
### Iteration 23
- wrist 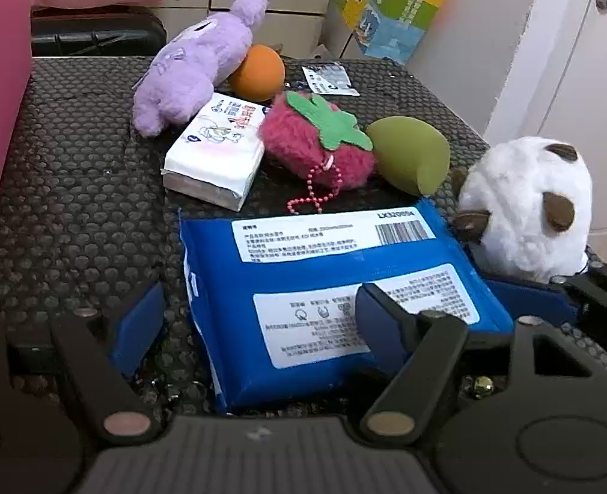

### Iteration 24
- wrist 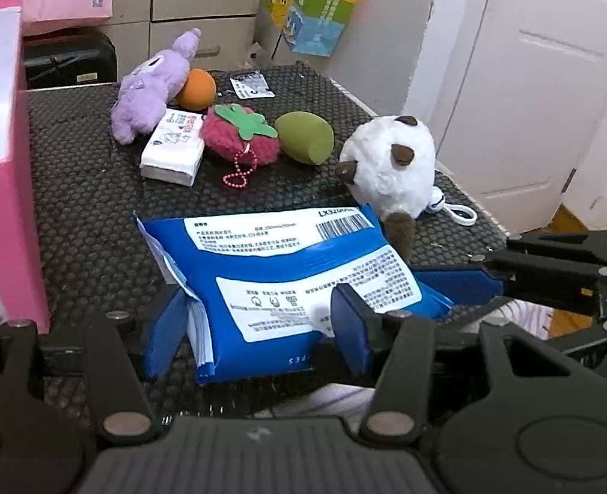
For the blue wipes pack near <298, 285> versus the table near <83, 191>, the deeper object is the table.
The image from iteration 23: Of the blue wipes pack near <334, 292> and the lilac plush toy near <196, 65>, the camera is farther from the lilac plush toy.
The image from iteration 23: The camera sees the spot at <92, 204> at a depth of 7.6 in.
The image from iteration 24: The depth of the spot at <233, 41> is 49.2 in.
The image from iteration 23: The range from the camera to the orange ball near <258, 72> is 11.0 in.
